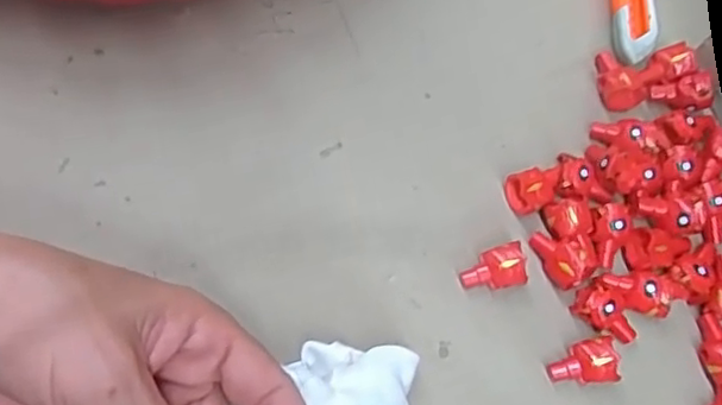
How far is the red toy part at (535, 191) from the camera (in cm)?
29.8
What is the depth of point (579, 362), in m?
0.274
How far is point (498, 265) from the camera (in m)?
0.283
